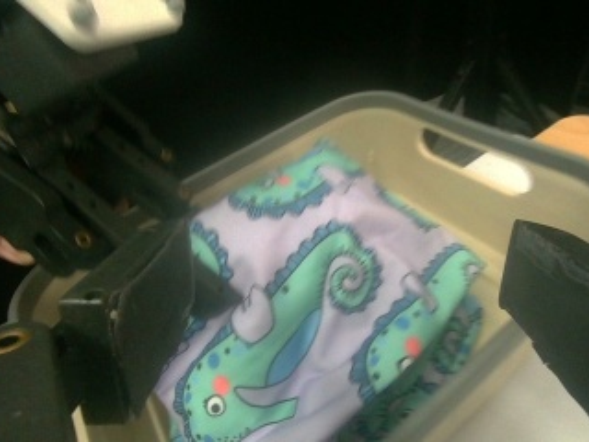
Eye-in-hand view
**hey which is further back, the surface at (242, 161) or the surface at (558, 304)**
The surface at (242, 161).

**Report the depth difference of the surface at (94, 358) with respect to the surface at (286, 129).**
-0.210 m.

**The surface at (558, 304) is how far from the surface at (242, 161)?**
0.219 m.

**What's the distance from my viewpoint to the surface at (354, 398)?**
0.164 m.

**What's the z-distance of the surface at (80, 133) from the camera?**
0.165 m.

